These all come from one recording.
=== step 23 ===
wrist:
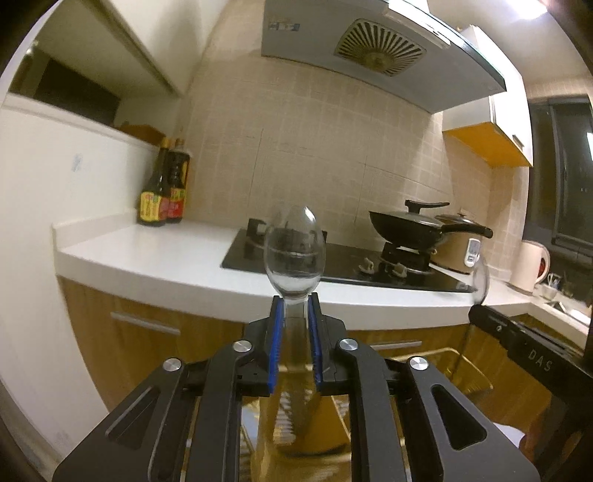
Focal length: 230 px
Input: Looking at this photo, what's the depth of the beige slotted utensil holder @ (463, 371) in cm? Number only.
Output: 53.5
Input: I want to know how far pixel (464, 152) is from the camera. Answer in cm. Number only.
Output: 97.7
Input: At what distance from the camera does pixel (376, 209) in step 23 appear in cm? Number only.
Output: 97.0
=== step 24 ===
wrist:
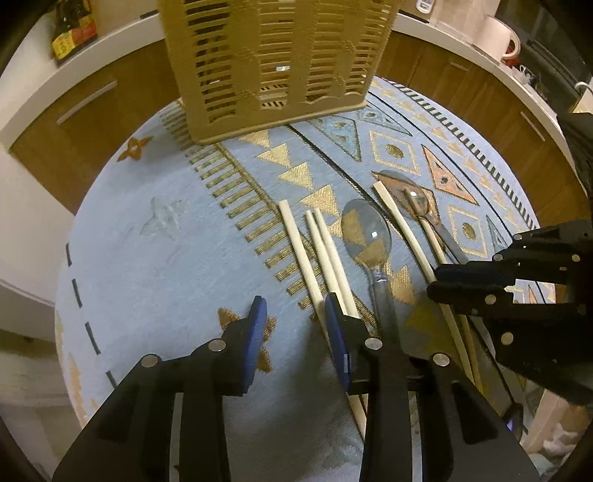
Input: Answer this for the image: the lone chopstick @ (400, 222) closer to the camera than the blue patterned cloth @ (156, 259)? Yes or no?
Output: no
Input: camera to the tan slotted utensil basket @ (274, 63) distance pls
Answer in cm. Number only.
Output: 12.7
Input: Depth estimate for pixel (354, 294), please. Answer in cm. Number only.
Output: 14.0
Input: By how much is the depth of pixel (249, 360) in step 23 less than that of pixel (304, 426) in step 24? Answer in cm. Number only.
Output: 3.2
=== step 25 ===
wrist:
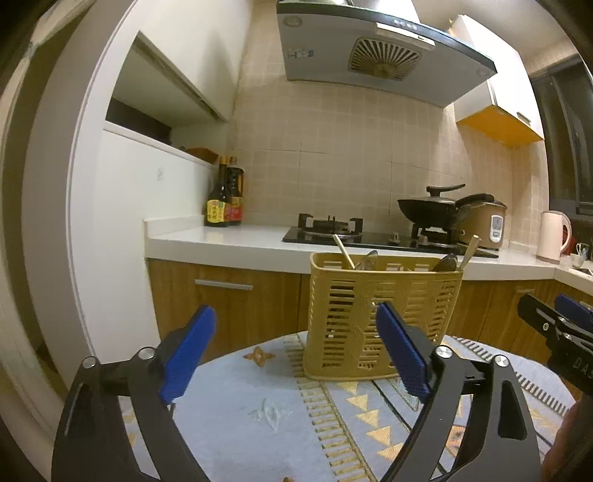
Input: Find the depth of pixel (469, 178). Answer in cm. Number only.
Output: 99.2
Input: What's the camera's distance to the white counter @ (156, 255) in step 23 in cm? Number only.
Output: 38.1
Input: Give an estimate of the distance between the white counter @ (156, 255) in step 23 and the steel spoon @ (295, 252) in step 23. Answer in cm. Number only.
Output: 37.2
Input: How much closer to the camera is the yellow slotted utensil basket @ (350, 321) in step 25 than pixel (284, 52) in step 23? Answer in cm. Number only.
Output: 46.5
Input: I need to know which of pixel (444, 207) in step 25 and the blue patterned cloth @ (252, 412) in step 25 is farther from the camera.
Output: pixel (444, 207) in step 25
